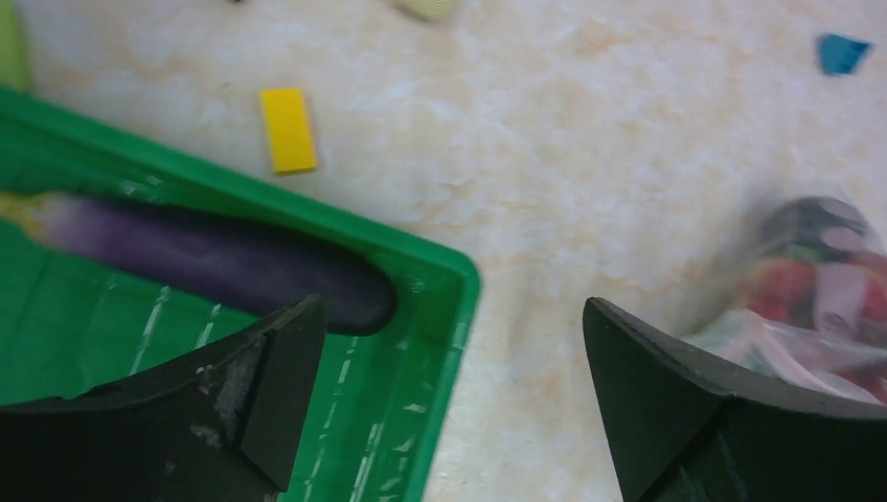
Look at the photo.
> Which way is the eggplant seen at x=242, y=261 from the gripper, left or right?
left
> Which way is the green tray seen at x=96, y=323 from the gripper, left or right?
left
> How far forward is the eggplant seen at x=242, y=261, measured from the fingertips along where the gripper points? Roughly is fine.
approximately 2 in
